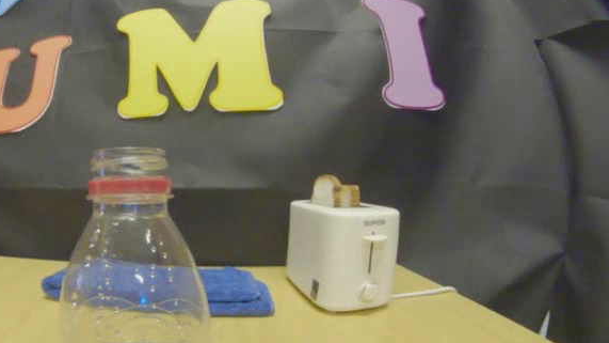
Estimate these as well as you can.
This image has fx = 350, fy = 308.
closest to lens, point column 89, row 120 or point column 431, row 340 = Point column 431, row 340.
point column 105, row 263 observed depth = 9.4 centimetres.
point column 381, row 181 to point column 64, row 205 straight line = 72.4 centimetres.
